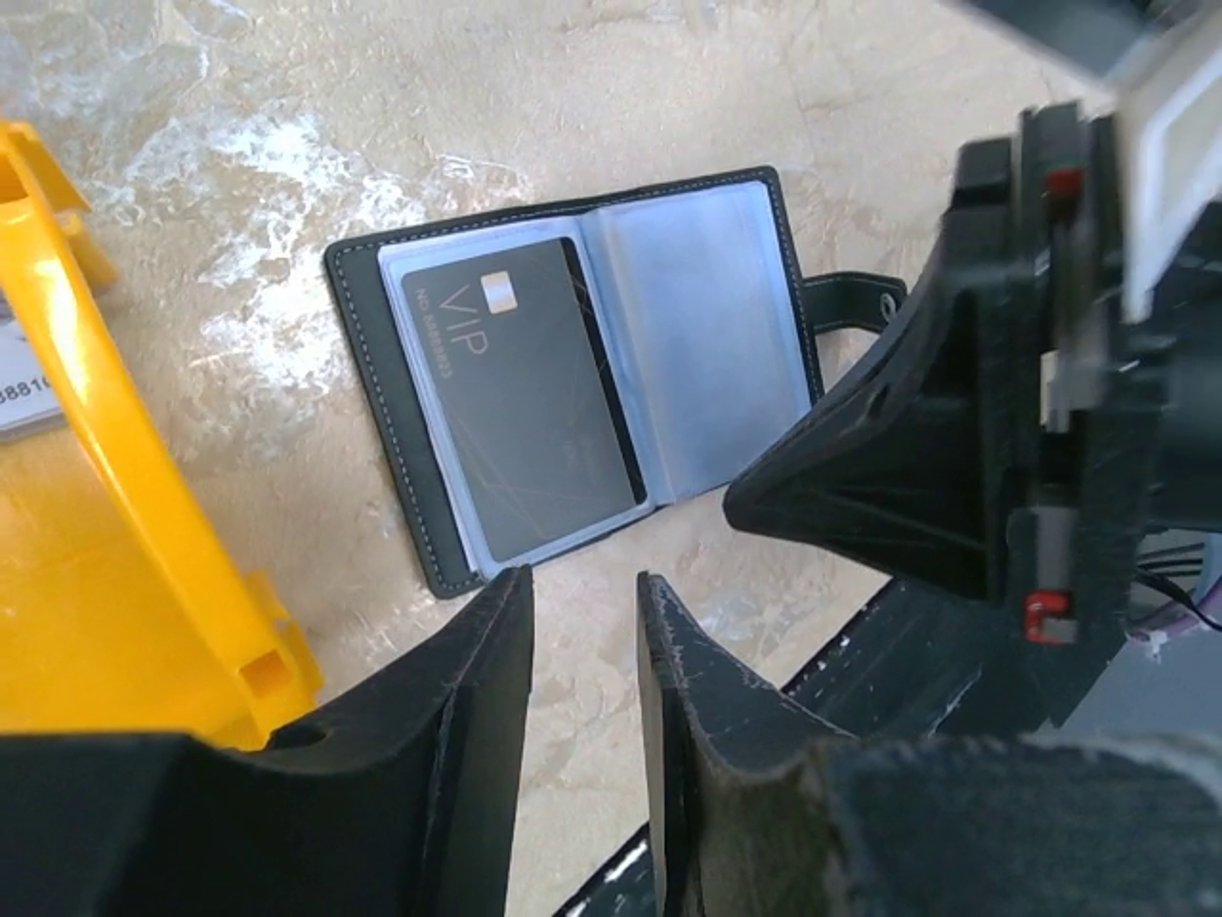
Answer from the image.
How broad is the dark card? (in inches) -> 2.0
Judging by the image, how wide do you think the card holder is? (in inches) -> 3.9
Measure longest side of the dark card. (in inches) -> 3.3
